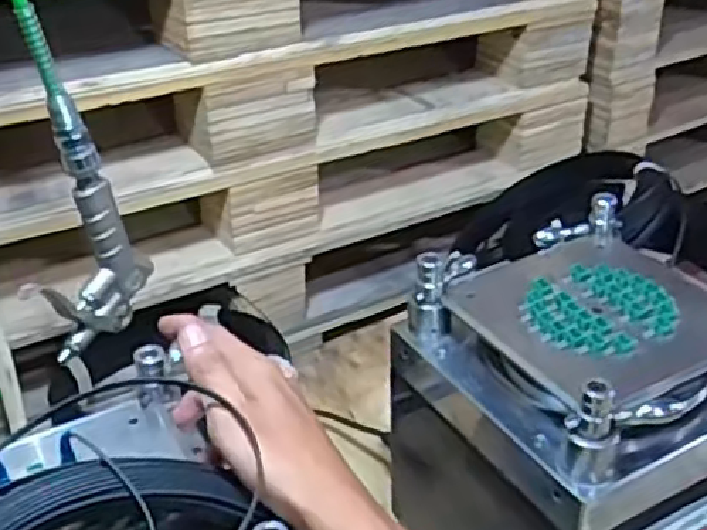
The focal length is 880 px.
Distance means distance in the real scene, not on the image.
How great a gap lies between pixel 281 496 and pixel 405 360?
0.925ft

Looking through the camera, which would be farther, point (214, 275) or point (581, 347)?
point (214, 275)

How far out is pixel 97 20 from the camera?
1063mm

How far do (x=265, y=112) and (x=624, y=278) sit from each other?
0.497 m

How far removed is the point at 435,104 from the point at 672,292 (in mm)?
566

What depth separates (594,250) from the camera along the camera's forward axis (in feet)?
2.361

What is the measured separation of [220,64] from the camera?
3.130ft

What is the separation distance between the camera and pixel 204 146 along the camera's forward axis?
3.286 ft

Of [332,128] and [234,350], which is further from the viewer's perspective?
[332,128]

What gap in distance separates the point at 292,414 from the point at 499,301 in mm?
246

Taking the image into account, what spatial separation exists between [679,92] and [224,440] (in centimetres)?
118.3

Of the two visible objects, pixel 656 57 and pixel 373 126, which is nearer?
pixel 373 126

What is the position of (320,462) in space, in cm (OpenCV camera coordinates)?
(-1.7, 10.0, 44.6)

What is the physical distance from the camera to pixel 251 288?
1.100 metres

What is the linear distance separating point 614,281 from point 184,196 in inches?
21.68

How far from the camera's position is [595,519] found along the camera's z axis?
54.7 cm

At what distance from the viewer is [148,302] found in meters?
1.020

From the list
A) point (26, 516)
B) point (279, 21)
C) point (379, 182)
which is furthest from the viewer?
point (379, 182)

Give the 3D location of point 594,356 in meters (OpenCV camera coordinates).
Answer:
(0.163, 0.062, 0.600)

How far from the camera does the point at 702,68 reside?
1567mm

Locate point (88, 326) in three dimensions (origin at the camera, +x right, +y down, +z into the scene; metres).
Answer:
(-0.187, 0.044, 0.622)

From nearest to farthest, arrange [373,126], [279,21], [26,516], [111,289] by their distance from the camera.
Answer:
[26,516], [111,289], [279,21], [373,126]

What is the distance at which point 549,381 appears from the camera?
1.896 ft
